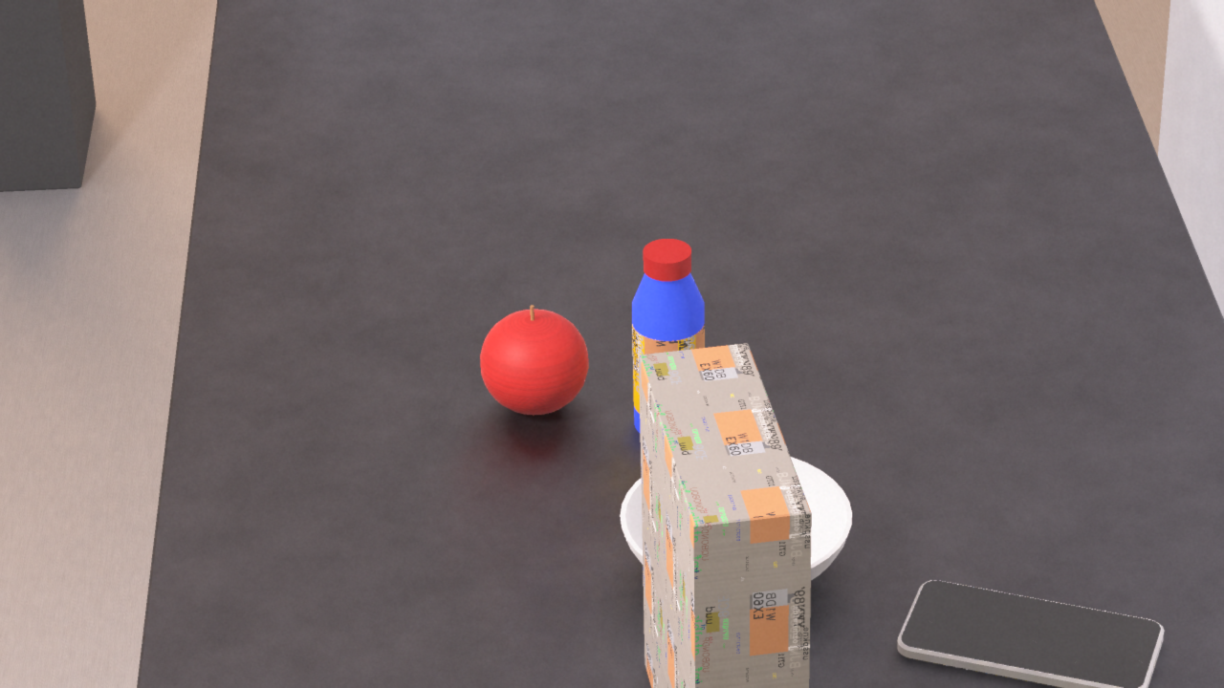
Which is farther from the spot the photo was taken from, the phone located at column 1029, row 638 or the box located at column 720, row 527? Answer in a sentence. Of the phone located at column 1029, row 638 and the box located at column 720, row 527, the one with the larger depth is the phone.
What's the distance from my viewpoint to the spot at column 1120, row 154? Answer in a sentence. From the lens, the spot at column 1120, row 154 is about 2.31 meters away.
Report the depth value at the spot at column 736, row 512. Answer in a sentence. The z-distance from the camera to the spot at column 736, row 512 is 1.58 meters.
